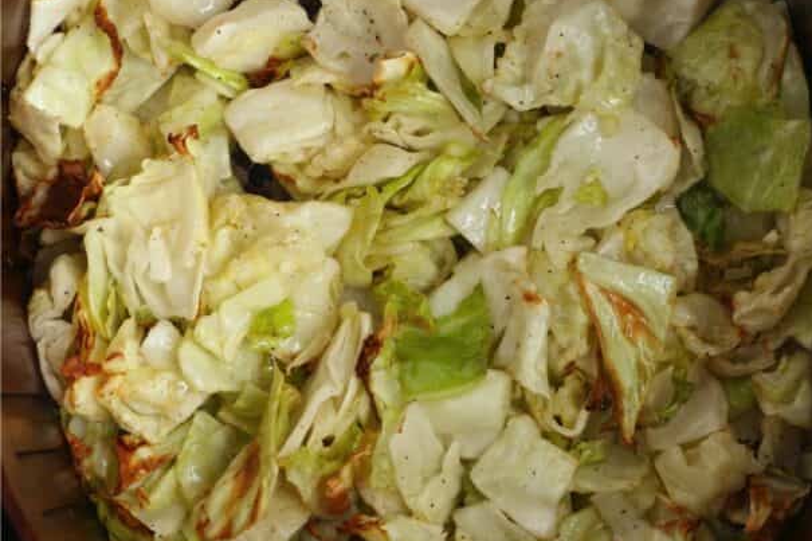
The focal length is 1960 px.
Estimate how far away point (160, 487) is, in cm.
46.2
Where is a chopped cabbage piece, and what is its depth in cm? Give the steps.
Location: (627, 326)
Endpoints: (619, 261), (631, 439)
Size in the image = √((631 - 619)² + (439 - 261)²) = 178 px
True size ≈ 4.2 cm
Distance from the camera = focal length · true size / size in the image = 1960 · 4.2 / 178 = 46.2 cm
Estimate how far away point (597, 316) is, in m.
0.46
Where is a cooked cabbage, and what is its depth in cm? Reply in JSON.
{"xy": [428, 243], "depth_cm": 47.5}
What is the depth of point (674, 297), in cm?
47.0
